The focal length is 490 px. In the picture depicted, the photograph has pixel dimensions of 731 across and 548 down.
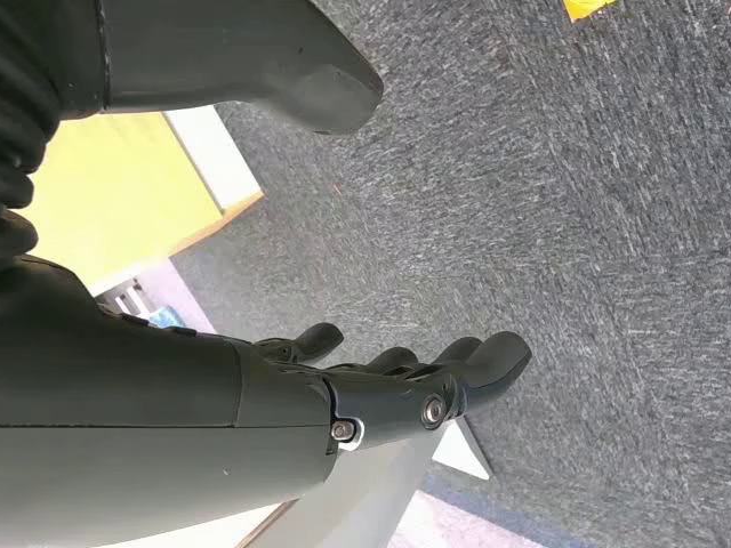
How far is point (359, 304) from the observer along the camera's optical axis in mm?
1354

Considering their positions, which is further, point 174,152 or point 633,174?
point 174,152

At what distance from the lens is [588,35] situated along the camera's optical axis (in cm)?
58.3

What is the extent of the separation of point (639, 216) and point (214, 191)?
1104 millimetres

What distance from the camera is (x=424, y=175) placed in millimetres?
909

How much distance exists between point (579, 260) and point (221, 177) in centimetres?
101.0

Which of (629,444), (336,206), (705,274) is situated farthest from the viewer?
(336,206)

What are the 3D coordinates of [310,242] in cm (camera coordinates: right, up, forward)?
(-15.1, 8.7, 137.6)

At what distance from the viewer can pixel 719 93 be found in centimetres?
51.8

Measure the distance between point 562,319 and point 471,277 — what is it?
0.636 ft

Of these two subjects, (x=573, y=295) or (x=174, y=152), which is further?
(x=174, y=152)

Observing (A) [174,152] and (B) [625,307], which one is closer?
(B) [625,307]

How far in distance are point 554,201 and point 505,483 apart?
873 mm

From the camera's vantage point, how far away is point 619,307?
751 millimetres

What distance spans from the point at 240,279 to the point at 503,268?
1.27 meters

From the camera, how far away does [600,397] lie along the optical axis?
88.0 centimetres

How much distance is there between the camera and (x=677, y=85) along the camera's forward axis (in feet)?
1.78

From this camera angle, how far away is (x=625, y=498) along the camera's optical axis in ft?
3.19

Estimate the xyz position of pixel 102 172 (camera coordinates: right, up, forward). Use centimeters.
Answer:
(-63.4, 24.4, 121.2)

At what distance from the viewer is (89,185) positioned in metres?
1.20

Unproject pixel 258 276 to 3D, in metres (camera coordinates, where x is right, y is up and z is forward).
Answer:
(-0.378, -0.011, 1.774)

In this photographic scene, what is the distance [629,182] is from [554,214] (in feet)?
0.42

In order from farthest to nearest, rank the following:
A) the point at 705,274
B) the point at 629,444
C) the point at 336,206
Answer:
the point at 336,206 > the point at 629,444 > the point at 705,274
